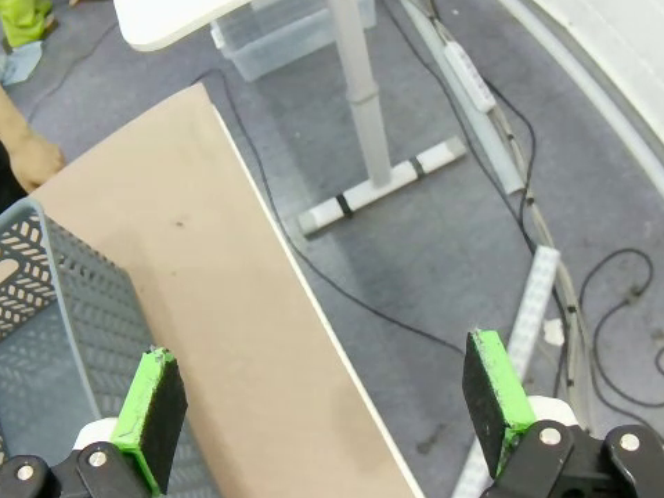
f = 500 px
Let me know the depth of pixel column 406, row 277.
Options: 2.4 m | 1.4 m
1.4 m
For pixel column 645, row 199 and pixel column 31, row 50, which is farther from the camera?
Options: pixel column 645, row 199 | pixel column 31, row 50
pixel column 31, row 50
How far is pixel column 79, row 8 from where the picture was taken?
Options: 7.4 m | 3.2 m | 2.1 m | 4.9 m
2.1 m
closest to cam between pixel column 219, row 407 and pixel column 567, row 237?
Options: pixel column 567, row 237 | pixel column 219, row 407
pixel column 219, row 407
Between pixel column 79, row 8 and pixel column 406, row 277, how far is it?
Options: 4.2 m | 2.9 m | 6.0 m | 2.1 m
2.1 m
how far pixel column 567, row 237 from pixel column 645, row 199
Round it.
0.3 m
